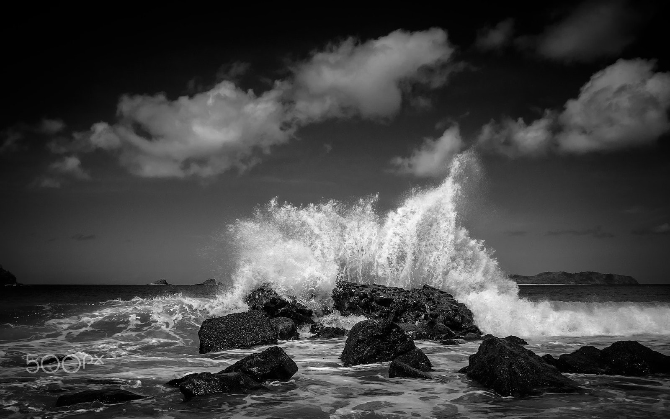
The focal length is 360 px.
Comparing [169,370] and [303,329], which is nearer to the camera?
[169,370]

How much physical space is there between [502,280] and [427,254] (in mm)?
3683

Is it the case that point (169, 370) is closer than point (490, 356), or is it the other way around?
point (490, 356)

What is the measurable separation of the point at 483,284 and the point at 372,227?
20.0 feet

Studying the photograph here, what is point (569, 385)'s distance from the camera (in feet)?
18.5

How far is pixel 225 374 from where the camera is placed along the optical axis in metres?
6.02

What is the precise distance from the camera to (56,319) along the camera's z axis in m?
14.9

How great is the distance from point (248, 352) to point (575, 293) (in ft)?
206

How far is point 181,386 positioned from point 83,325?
36.1ft

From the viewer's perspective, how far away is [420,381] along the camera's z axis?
6320 millimetres

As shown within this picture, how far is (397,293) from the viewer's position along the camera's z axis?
14.0 meters

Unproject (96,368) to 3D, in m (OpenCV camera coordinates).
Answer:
(-5.20, 3.47, 7.79)

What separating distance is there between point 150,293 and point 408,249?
50742mm

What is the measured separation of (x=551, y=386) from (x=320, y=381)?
3.81 m

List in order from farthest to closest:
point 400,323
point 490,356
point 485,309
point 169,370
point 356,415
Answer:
point 485,309, point 400,323, point 169,370, point 490,356, point 356,415

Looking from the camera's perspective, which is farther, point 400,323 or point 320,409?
point 400,323

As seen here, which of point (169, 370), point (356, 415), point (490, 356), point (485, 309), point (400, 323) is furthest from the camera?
point (485, 309)

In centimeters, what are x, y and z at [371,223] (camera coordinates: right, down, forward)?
(196, 76, 1906)

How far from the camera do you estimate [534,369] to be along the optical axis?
227 inches

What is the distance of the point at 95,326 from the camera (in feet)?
44.2

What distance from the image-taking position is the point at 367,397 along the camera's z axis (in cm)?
552

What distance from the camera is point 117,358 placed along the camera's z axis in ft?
29.2

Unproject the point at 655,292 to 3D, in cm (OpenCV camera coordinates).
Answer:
(4942, 1285, 5503)
